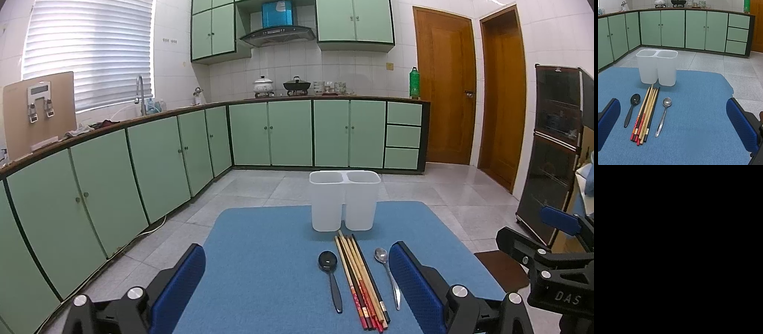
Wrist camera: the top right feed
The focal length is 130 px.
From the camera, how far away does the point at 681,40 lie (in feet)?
7.30

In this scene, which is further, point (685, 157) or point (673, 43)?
point (673, 43)

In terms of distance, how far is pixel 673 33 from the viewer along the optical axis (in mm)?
2201

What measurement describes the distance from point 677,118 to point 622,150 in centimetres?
18.0

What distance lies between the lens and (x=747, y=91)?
129.5cm

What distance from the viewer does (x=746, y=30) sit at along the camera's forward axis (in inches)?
70.98

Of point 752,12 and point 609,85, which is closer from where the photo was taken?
point 609,85

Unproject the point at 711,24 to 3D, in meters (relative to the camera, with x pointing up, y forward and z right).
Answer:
(0.952, 1.922, 0.527)

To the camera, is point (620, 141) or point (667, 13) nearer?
point (620, 141)

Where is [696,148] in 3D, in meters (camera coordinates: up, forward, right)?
(-0.162, 0.281, 0.040)

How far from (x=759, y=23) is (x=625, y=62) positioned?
266.8cm

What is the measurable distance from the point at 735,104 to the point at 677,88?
15.66 inches

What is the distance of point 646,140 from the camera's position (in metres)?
0.29

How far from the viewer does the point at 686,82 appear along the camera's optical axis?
521mm

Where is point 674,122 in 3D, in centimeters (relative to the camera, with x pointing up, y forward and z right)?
(-11.2, 35.2, -1.7)

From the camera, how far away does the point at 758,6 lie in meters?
1.90

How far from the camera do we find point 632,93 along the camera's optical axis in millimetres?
451

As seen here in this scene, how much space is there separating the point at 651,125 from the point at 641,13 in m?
2.39

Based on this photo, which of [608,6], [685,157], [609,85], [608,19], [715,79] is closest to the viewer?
[685,157]

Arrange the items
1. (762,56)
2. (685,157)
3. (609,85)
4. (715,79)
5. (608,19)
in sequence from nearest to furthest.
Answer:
(685,157), (609,85), (715,79), (608,19), (762,56)

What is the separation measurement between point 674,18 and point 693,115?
2062mm

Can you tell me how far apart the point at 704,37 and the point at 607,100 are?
199.9 centimetres

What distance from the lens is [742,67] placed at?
176.7cm
